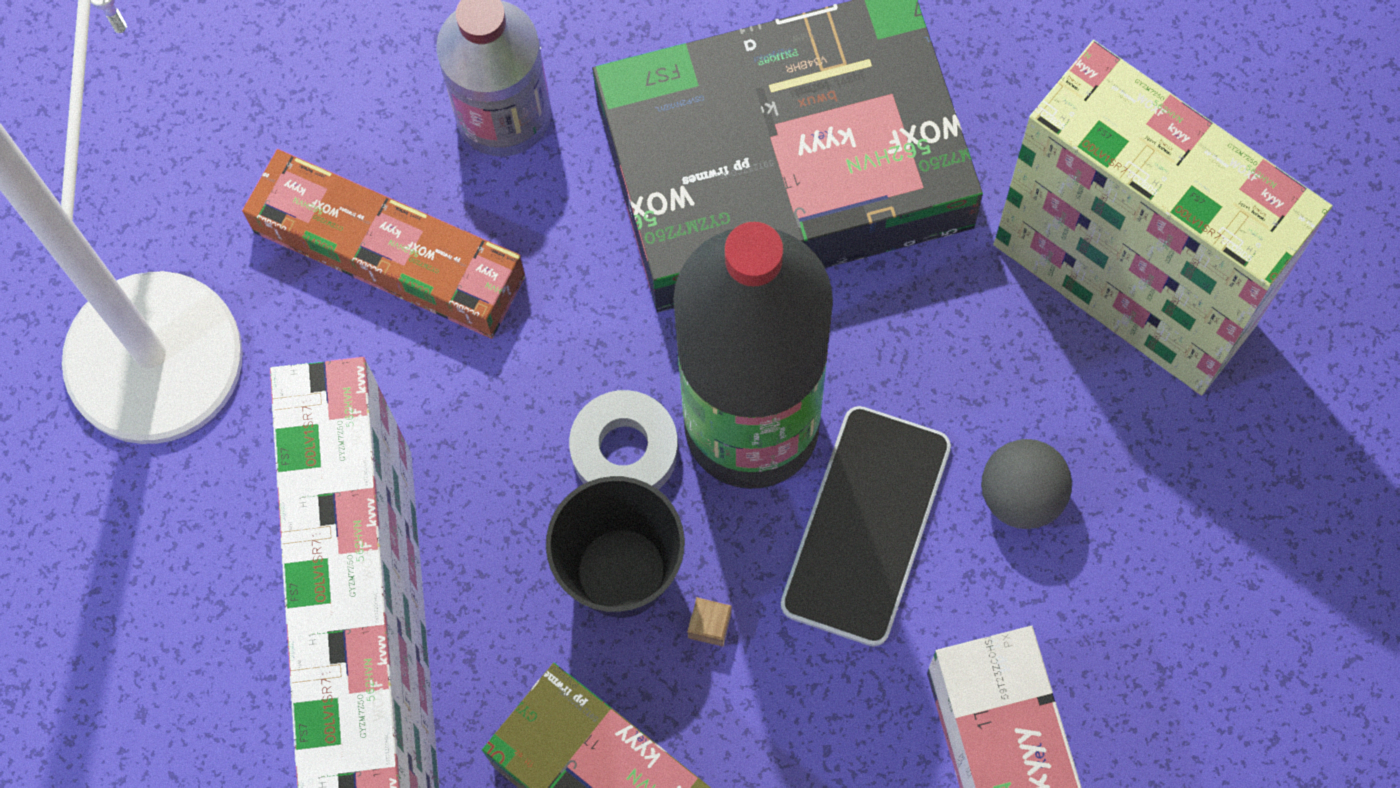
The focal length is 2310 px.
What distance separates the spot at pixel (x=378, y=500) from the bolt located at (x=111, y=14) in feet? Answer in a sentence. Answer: The direct distance between the spot at pixel (x=378, y=500) and the bolt located at (x=111, y=14) works out to 1.1 ft.
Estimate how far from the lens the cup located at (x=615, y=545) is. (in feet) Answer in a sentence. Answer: The picture puts the cup located at (x=615, y=545) at a depth of 4.8 ft.
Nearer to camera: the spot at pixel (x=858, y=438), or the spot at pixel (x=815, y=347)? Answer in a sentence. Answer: In this photo, of the spot at pixel (x=858, y=438) and the spot at pixel (x=815, y=347), the one closer to the camera is the spot at pixel (x=815, y=347).
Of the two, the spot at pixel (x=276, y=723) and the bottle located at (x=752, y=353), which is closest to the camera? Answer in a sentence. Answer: Looking at the spot at pixel (x=276, y=723) and the bottle located at (x=752, y=353), the camera sits closer to the bottle located at (x=752, y=353).
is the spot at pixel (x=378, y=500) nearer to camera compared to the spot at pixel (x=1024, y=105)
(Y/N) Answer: Y
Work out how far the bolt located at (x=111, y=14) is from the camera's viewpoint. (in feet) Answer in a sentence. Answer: From the viewpoint of this photo, the bolt located at (x=111, y=14) is 4.5 ft away.
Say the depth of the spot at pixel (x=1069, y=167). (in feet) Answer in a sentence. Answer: The distance between the lens and the spot at pixel (x=1069, y=167) is 4.4 ft.
